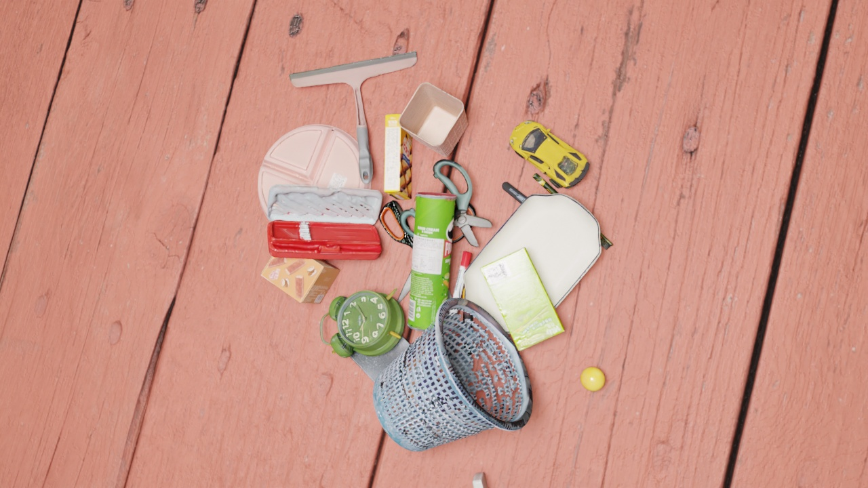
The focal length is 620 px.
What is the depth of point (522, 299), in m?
1.040
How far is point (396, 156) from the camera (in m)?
1.108
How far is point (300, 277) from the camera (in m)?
1.097
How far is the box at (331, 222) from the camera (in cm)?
108.9
